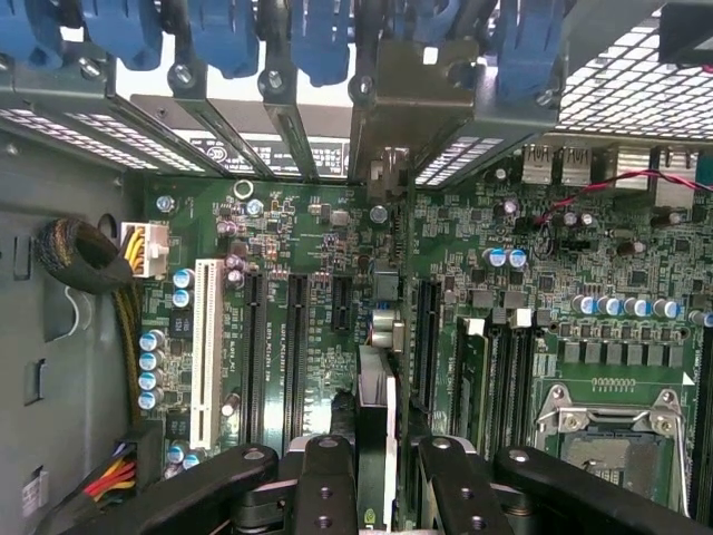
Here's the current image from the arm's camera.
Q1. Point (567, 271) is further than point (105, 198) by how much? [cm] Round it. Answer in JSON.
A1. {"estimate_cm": 3}

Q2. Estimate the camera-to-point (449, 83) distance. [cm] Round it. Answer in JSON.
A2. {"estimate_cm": 10}

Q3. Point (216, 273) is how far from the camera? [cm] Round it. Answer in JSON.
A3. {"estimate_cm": 20}

